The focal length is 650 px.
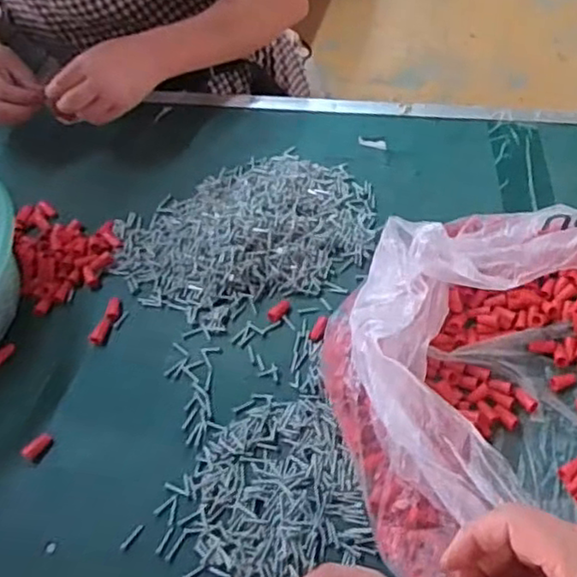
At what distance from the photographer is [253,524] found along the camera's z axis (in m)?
0.557

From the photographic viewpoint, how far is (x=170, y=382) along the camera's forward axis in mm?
636

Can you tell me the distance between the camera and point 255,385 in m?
0.621

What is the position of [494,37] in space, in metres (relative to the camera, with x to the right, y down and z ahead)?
(0.690, -0.851, 2.018)

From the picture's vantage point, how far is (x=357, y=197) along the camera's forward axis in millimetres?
715

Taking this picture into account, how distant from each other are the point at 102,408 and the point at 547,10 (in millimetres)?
2044

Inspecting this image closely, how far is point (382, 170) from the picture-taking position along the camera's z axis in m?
0.736

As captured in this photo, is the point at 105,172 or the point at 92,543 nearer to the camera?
the point at 92,543

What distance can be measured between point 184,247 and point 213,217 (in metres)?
0.043

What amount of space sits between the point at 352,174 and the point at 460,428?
377mm

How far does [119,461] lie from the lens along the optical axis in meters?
0.614

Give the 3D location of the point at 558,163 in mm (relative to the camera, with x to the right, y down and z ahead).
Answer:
(306, -142, 685)

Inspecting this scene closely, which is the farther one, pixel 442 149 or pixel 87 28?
pixel 87 28

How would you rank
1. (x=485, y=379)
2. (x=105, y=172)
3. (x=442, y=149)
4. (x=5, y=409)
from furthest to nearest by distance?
(x=105, y=172) > (x=442, y=149) > (x=5, y=409) > (x=485, y=379)

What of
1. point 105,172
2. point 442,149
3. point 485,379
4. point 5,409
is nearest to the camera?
point 485,379

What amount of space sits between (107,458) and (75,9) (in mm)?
576

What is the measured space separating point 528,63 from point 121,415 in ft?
5.691

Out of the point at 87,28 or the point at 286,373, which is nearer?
the point at 286,373

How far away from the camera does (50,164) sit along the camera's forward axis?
32.37 inches

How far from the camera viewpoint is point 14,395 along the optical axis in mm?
663

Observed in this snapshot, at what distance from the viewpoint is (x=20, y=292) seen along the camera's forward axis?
2.296 ft

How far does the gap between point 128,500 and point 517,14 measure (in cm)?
205.8

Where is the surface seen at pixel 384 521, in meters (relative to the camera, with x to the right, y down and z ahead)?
(0.079, 0.173, 0.522)
